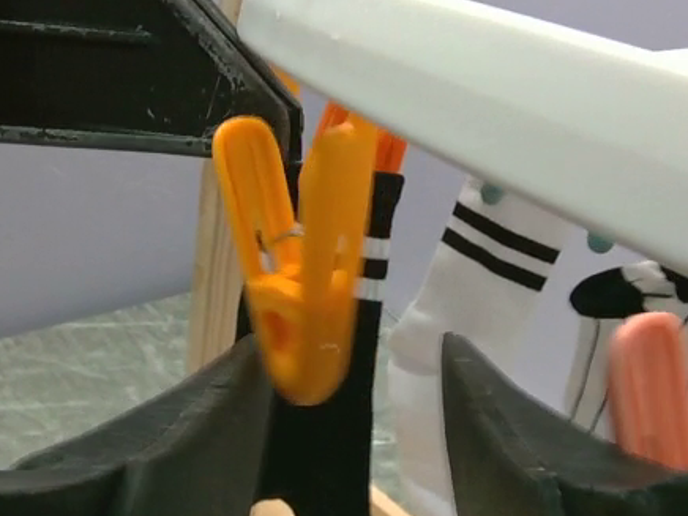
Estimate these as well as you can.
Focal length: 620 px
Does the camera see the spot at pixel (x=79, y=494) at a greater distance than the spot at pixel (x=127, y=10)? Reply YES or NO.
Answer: NO
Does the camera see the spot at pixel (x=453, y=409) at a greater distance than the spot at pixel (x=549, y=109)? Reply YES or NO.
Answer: YES
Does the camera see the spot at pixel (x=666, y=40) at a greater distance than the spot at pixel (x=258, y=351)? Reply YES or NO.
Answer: YES
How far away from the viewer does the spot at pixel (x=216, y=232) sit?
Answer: 36.9 centimeters
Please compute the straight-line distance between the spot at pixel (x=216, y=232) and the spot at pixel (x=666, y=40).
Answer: 41.7 centimeters
